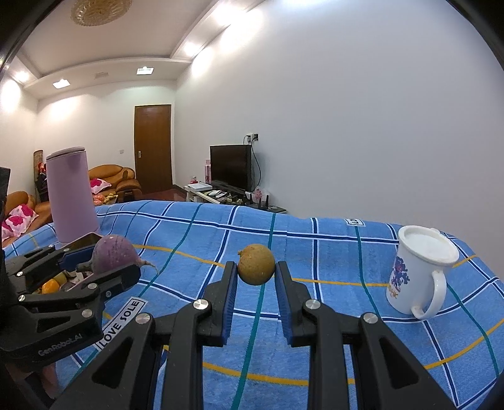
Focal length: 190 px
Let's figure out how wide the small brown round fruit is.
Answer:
23 millimeters
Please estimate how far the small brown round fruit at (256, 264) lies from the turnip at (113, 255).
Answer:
113 millimeters
